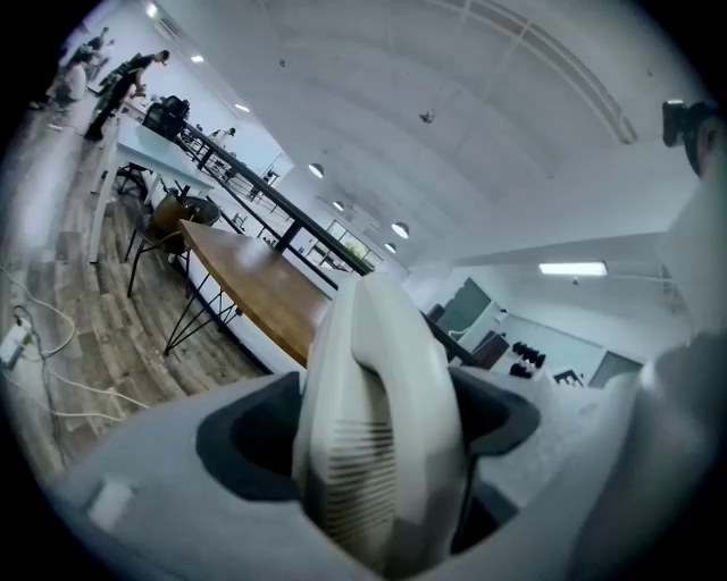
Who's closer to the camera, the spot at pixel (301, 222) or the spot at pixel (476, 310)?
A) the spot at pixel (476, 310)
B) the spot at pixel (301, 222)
B
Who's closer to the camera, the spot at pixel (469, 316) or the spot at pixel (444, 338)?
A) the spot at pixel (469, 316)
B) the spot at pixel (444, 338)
B
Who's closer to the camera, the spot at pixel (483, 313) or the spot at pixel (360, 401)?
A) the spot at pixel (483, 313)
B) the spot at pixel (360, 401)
B
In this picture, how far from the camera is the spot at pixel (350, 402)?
0.2 ft
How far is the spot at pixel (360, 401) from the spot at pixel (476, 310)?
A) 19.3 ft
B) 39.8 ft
A
